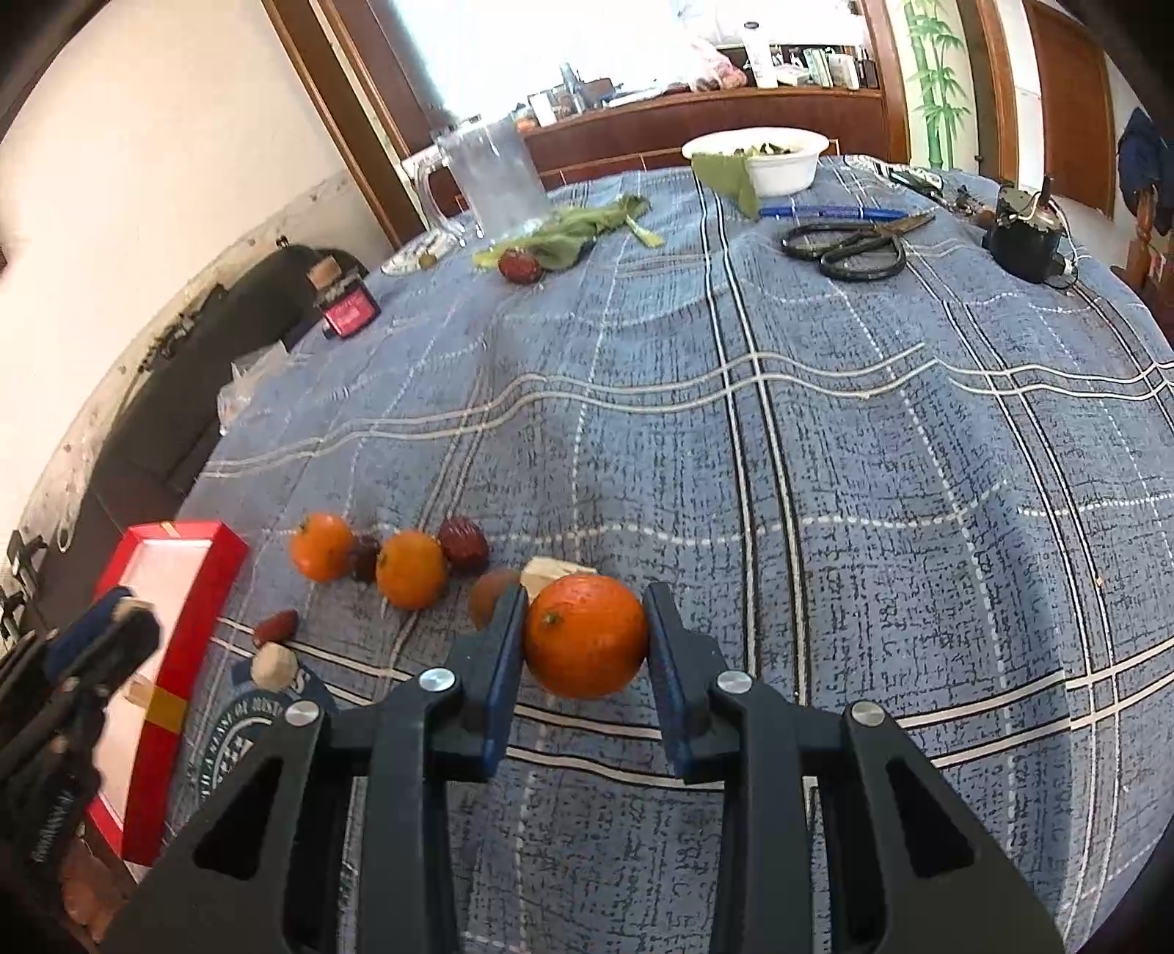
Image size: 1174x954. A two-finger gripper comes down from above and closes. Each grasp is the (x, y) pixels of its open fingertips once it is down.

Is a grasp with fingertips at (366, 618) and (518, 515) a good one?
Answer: Yes

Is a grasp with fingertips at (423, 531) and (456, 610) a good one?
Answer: Yes

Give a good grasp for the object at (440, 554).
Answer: [[423, 522], [456, 626]]

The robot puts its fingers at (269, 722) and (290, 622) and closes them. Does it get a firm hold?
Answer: Yes

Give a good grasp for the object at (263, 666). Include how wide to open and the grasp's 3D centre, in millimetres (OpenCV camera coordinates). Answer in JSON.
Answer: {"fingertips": [[264, 710], [292, 630]], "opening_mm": 46, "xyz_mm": [-153, 93, 175]}

